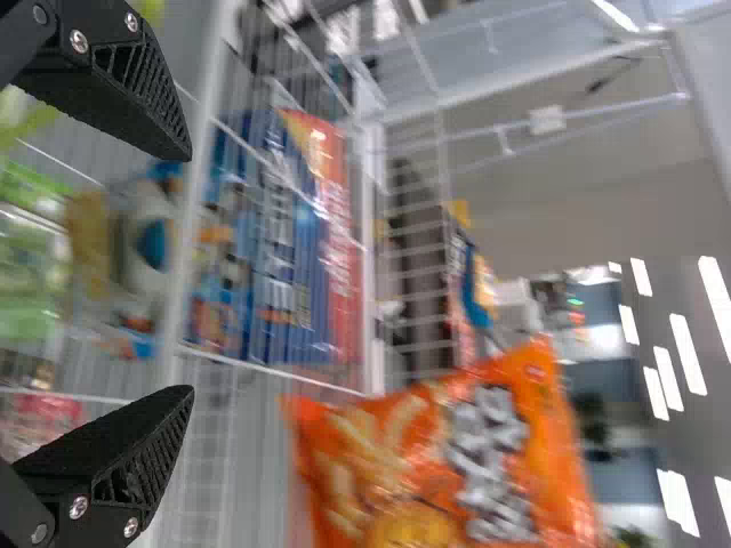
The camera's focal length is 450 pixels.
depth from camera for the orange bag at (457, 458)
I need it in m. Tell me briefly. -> Depth: 0.32 metres.
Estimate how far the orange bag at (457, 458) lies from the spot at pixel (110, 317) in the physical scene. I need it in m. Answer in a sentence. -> The distance is about 0.35 metres.
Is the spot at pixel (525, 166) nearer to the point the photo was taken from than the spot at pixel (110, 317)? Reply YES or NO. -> NO.
